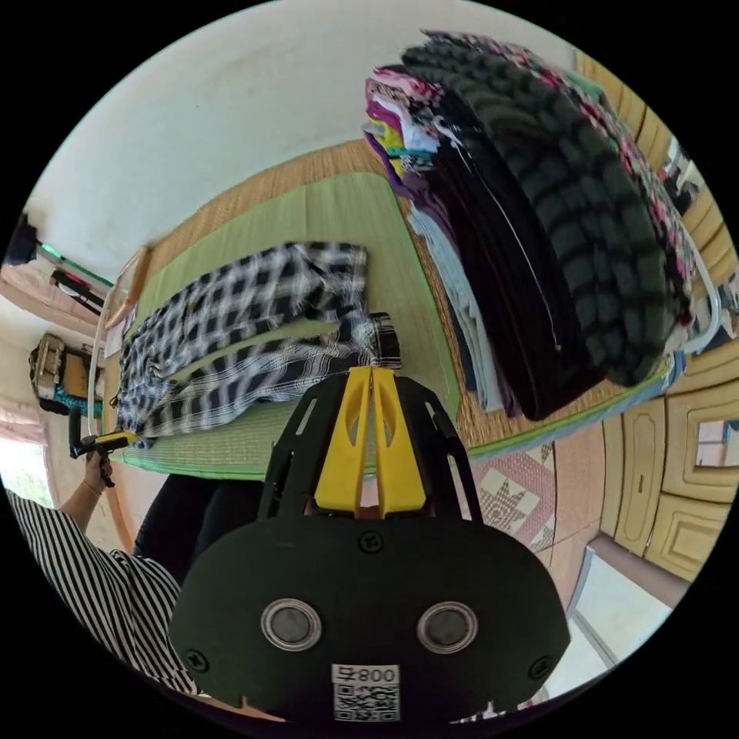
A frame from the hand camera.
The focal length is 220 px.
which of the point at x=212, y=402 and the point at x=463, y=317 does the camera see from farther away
point at x=212, y=402
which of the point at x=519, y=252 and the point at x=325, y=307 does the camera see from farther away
point at x=325, y=307
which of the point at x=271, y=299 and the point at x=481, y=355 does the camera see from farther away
point at x=271, y=299
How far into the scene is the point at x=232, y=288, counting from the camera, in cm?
37.9
